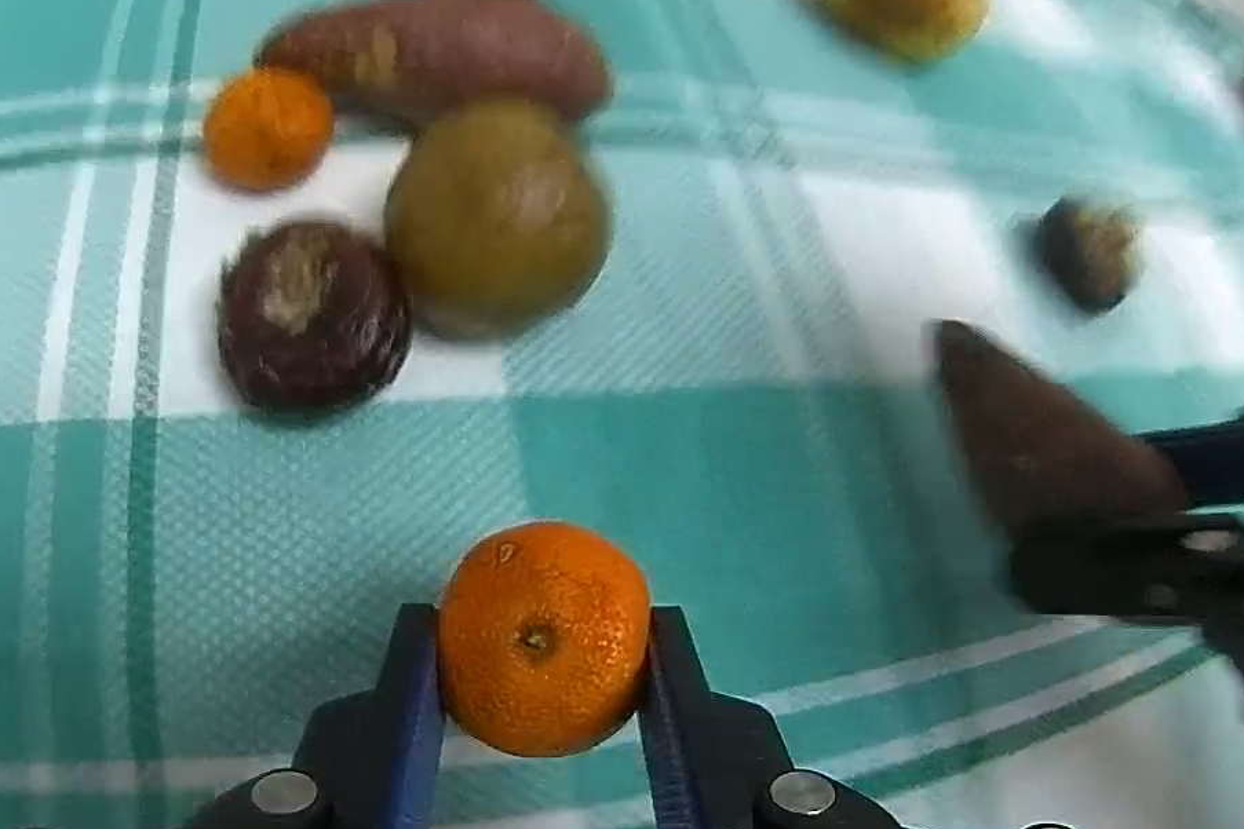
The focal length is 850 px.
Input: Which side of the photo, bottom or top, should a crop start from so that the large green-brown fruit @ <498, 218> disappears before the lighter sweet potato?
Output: Bottom.
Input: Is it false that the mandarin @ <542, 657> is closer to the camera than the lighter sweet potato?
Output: No.
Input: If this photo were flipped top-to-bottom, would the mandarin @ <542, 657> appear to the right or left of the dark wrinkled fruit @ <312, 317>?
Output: Right.
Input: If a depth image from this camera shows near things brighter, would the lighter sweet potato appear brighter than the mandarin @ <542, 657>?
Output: No.
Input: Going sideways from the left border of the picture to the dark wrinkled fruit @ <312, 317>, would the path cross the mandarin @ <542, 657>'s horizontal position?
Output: No.
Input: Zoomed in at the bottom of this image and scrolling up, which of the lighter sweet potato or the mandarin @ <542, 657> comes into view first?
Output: The mandarin.
